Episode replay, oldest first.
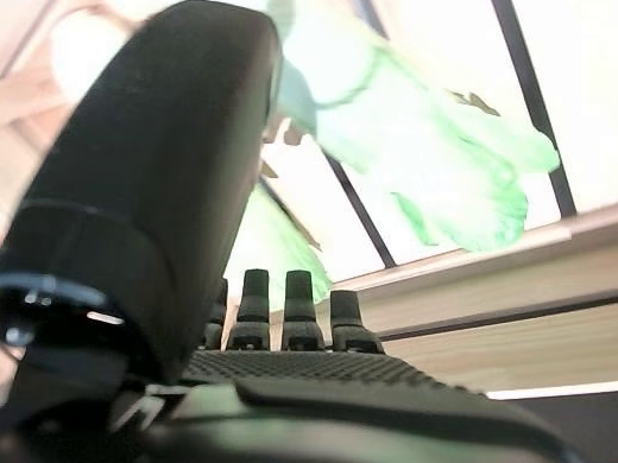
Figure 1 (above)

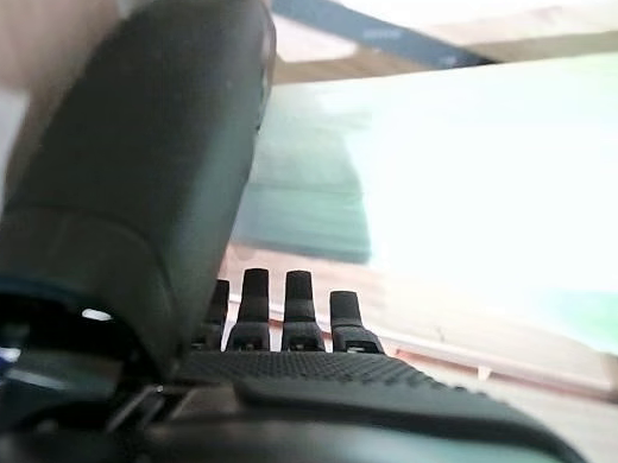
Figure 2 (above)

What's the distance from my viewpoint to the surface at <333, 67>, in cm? 15.0 cm
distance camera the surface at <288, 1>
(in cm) 14.4 cm
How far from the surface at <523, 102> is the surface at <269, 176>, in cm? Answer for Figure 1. 21.0 cm
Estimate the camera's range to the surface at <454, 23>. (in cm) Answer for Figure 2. 15.0 cm
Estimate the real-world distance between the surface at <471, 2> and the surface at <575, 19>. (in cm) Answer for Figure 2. 4.0 cm
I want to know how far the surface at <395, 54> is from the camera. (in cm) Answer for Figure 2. 15.2 cm
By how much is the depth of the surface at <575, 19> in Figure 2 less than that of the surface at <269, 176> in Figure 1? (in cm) 20.5 cm
